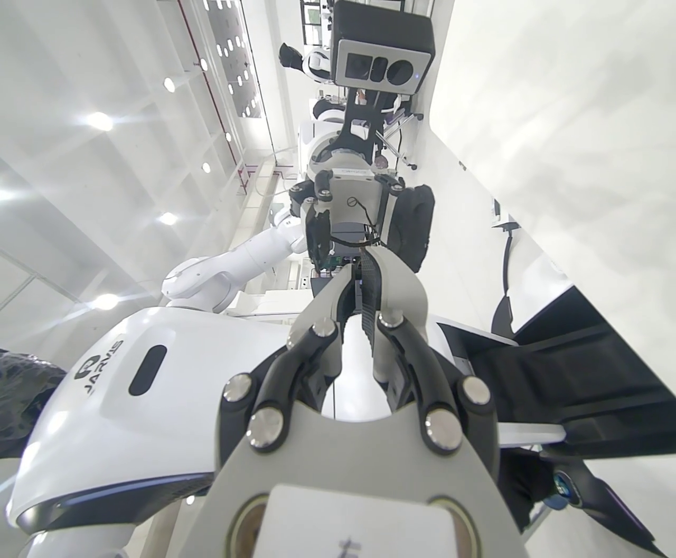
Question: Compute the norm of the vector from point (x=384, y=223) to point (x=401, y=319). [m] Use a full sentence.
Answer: The distance from point (x=384, y=223) to point (x=401, y=319) is 0.127 m.

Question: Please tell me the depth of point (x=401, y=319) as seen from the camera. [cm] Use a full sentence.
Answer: The distance from the camera to point (x=401, y=319) is 8.7 cm.

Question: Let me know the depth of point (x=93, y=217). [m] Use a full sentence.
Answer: The z-distance from the camera to point (x=93, y=217) is 3.708 m.

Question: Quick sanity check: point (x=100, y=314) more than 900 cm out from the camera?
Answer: no

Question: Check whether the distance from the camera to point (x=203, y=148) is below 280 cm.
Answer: no

